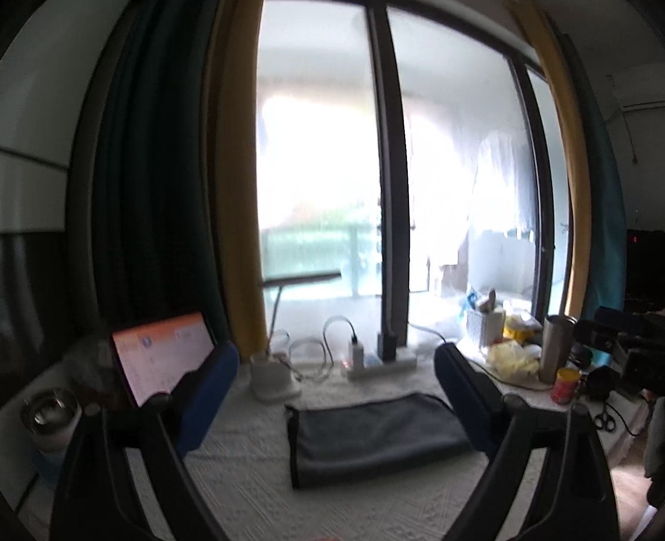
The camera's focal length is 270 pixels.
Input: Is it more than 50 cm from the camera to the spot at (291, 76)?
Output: Yep.
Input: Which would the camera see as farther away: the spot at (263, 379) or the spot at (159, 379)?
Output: The spot at (263, 379).
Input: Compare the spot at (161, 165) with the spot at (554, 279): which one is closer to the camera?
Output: The spot at (161, 165).
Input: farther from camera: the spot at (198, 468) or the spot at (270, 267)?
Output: The spot at (270, 267).
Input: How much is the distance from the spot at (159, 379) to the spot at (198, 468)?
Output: 21.2 cm.
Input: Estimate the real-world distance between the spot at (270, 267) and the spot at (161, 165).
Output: 40.9 cm.
